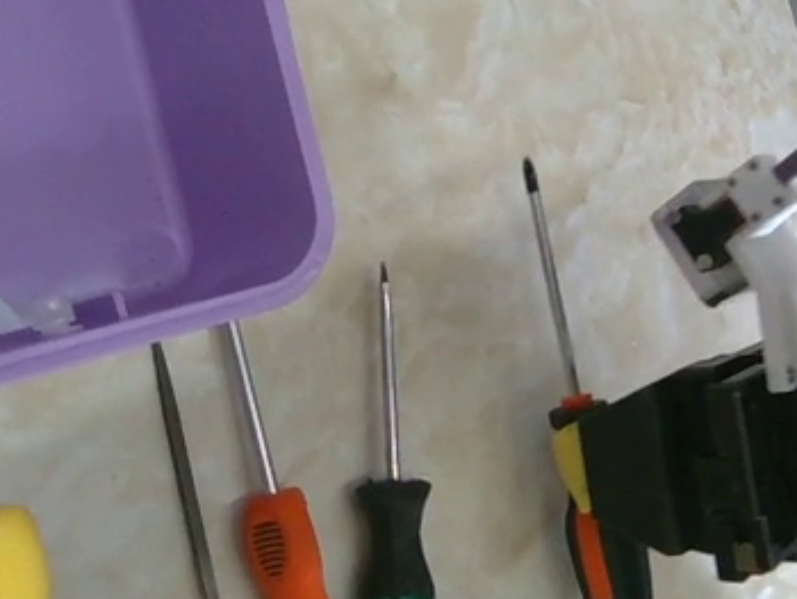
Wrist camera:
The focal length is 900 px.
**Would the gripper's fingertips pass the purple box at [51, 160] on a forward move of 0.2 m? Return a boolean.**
True

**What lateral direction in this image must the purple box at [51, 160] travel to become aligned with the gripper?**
Right.

